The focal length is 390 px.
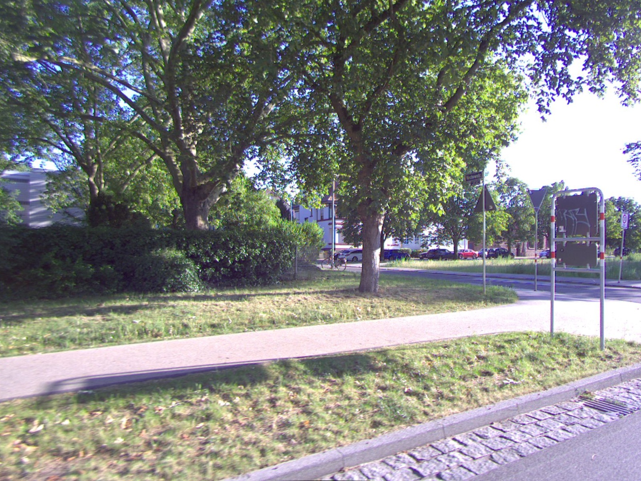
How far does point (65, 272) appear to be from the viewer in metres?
8.18

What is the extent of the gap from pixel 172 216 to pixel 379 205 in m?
45.2

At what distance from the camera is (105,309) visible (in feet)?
22.7

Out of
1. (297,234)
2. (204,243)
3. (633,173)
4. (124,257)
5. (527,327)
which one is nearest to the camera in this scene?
(527,327)

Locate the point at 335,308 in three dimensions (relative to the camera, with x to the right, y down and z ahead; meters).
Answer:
(0.30, 1.29, 7.78)

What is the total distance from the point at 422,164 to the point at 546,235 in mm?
3203

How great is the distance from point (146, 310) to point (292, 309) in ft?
8.34

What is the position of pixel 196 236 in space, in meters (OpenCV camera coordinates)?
(-3.28, -0.10, 10.55)

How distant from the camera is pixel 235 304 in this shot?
25.1 feet

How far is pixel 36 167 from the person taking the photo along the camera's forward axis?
5009cm

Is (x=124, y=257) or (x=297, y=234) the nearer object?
(x=124, y=257)

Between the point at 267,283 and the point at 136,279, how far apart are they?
3.40 m

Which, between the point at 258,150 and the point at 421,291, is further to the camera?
the point at 258,150

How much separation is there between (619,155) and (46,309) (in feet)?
115

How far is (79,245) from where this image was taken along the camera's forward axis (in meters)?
9.40

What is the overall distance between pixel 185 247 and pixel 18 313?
14.1 feet

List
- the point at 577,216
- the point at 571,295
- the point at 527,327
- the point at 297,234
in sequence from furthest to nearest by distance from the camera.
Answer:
1. the point at 297,234
2. the point at 571,295
3. the point at 527,327
4. the point at 577,216

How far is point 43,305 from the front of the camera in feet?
22.8

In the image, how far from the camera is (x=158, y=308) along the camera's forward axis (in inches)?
276

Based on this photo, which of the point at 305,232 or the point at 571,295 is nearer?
the point at 571,295

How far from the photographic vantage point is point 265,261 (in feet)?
37.5

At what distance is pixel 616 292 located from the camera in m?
12.9

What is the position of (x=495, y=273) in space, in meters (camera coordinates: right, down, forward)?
(9.61, 1.72, 21.45)
